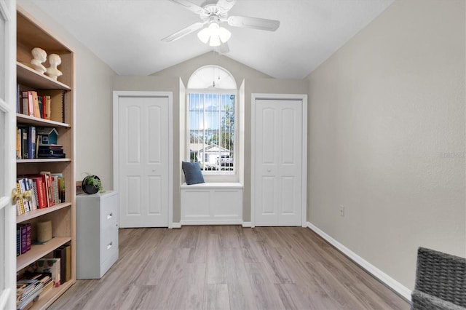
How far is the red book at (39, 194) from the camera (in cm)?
174.4
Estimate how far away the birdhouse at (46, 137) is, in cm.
185.7
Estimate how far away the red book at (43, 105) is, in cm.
185.9
